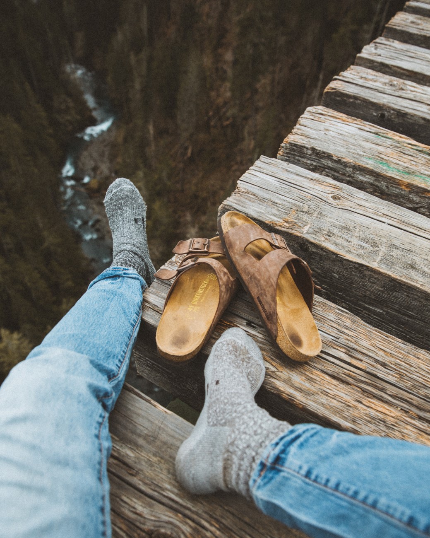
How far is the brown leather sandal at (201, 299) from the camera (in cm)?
84.6
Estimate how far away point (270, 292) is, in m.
0.828
